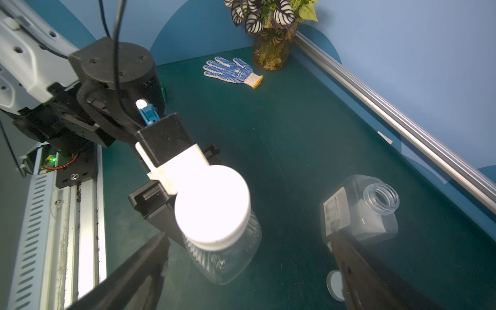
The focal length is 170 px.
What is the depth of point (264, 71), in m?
0.679
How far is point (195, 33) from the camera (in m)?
0.652
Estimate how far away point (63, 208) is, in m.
0.352
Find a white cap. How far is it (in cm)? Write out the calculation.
Pixel: (212, 199)
Edge pixels: (192, 179), (239, 238)
Apparent span = √((239 − 192)² + (238 − 179)²) = 75 px
Actual span ≈ 3.6 cm
Depth = focal length × actual span ÷ apparent span = 170 × 3.6 ÷ 75 = 8.2 cm
